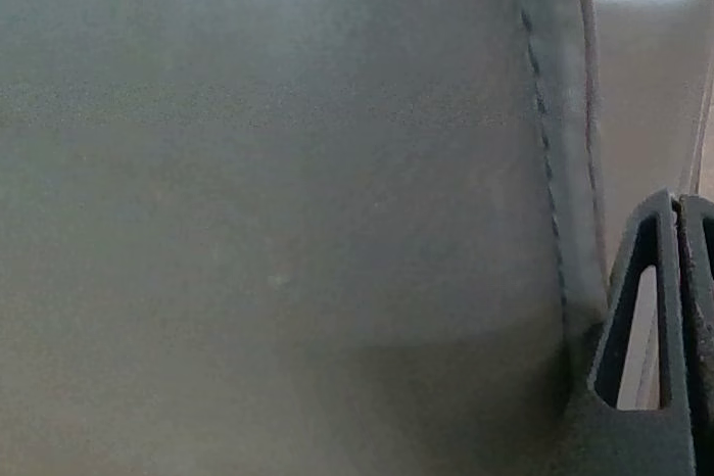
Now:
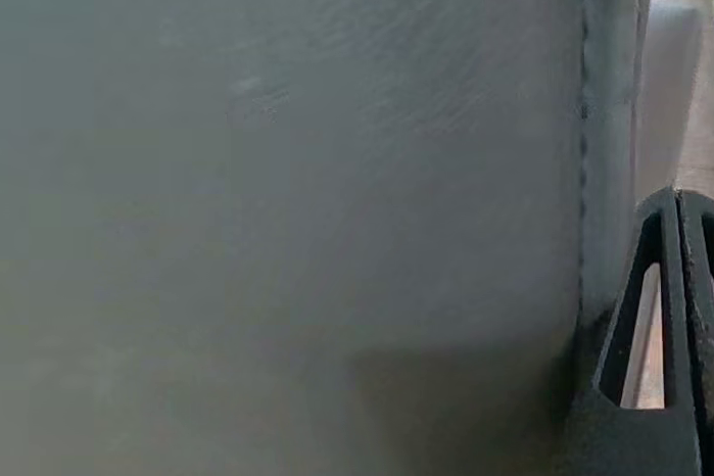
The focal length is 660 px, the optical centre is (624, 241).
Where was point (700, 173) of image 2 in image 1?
out of view
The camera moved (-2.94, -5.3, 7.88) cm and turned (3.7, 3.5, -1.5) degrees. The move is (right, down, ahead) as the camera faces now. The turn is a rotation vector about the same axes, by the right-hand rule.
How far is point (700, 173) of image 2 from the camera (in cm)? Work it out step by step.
Match in image 1: out of view, so can't triangulate
Depth by eye ≈ 114.9 cm
